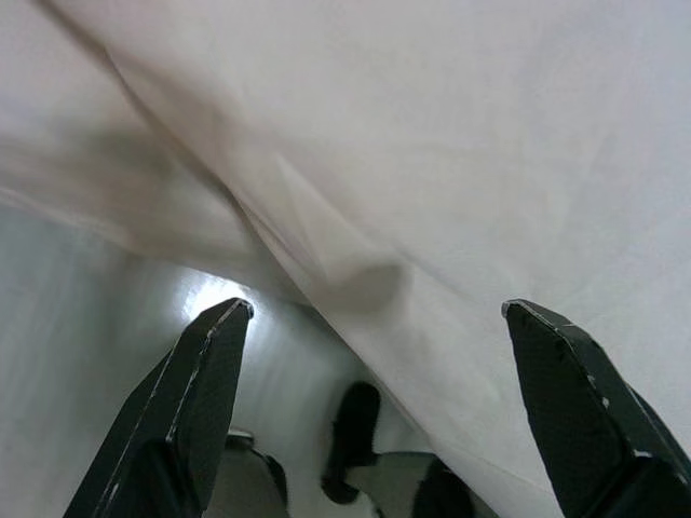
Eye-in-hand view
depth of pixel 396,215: 154 mm
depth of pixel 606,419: 70 mm
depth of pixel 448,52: 145 mm
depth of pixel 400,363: 175 mm
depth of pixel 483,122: 153 mm
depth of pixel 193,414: 75 mm
